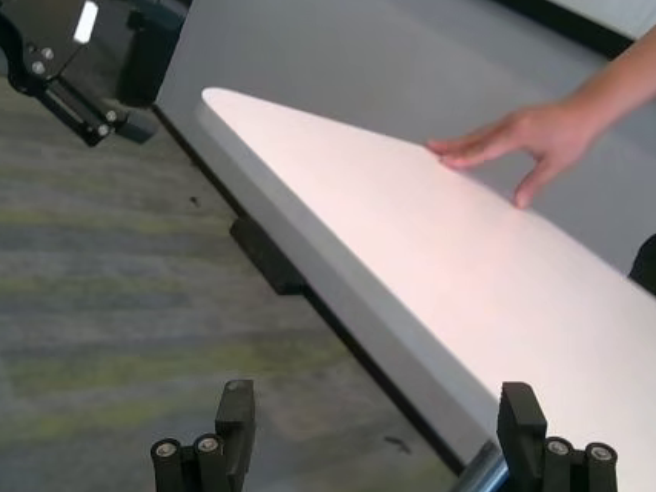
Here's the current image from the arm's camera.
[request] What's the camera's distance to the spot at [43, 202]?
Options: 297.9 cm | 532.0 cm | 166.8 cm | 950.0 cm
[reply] 166.8 cm
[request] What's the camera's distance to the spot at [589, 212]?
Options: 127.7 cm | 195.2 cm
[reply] 127.7 cm
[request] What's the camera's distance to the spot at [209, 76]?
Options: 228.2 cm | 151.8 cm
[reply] 228.2 cm
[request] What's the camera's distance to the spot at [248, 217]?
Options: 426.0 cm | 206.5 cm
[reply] 206.5 cm
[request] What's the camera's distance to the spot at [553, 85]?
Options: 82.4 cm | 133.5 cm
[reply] 133.5 cm
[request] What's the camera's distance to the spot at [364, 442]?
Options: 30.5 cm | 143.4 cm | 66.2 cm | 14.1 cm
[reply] 143.4 cm
